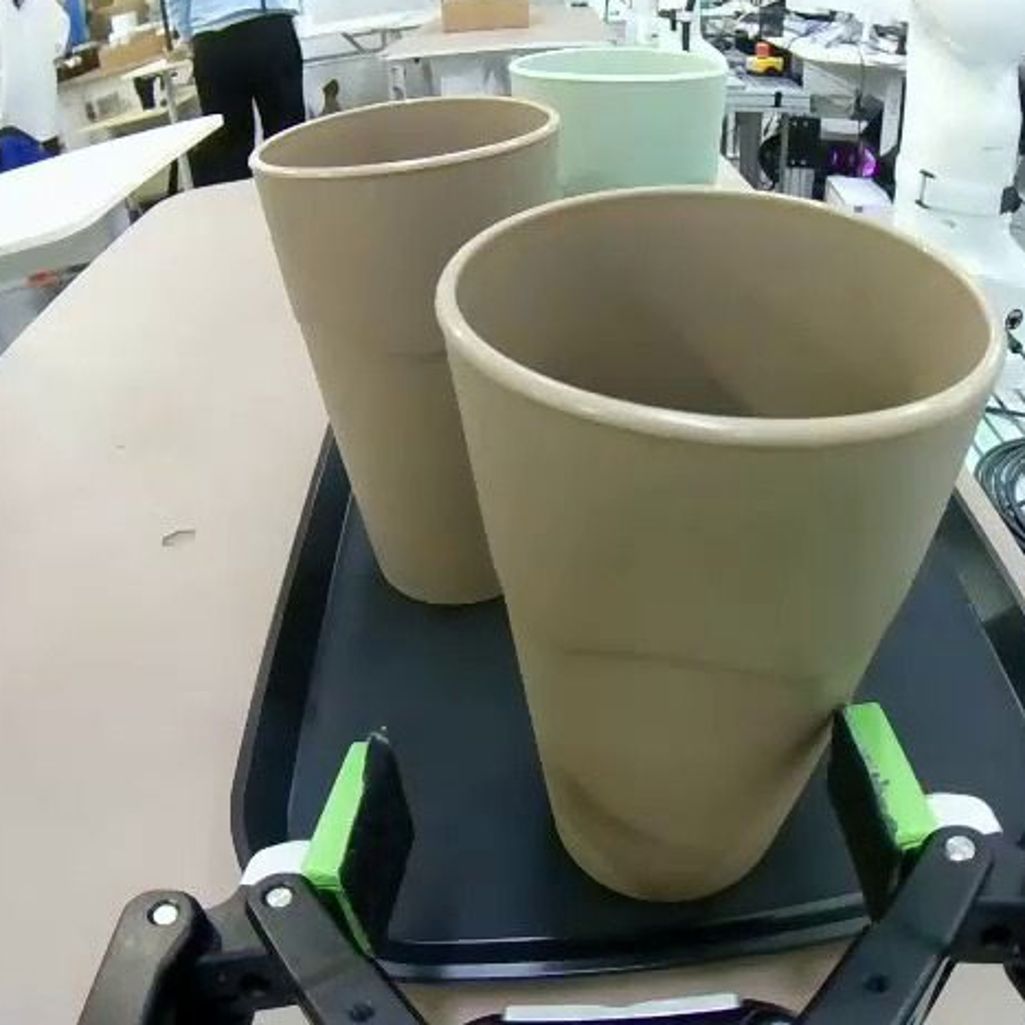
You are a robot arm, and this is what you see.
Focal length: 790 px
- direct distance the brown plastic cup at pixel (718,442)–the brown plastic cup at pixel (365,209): 128 mm
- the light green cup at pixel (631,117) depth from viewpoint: 255 mm
